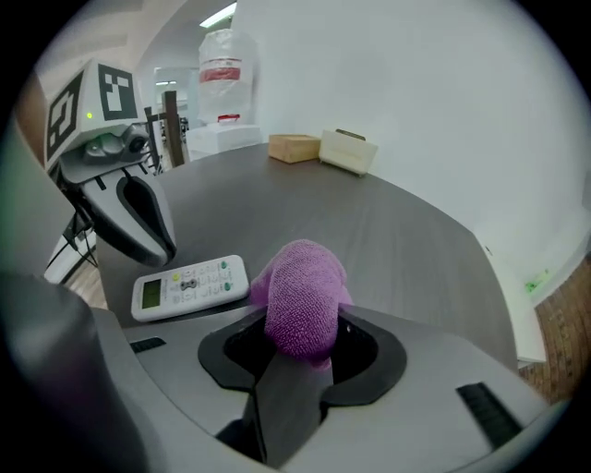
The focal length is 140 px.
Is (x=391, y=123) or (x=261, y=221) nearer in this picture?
(x=261, y=221)

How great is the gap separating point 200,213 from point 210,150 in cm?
49.4

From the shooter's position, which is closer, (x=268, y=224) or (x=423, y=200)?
(x=268, y=224)

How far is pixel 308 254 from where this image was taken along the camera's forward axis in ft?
0.317

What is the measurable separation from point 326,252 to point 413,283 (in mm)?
190

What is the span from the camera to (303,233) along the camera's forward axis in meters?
0.220

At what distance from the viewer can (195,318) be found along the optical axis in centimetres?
10.7

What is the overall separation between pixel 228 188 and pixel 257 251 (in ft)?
0.635

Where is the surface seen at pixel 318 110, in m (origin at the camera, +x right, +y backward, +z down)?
(0.075, -0.489, -0.546)

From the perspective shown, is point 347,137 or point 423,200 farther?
point 423,200

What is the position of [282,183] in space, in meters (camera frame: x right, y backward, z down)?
(-0.048, -0.336, -0.129)

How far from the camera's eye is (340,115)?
1.528ft

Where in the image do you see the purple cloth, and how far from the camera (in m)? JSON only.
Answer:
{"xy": [301, 294], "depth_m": 0.073}

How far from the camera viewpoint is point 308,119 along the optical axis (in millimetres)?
530

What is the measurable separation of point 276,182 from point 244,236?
0.195 m

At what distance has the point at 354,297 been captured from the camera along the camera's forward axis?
6.11 inches

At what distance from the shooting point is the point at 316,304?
0.224 ft

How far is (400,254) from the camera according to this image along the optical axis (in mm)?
222
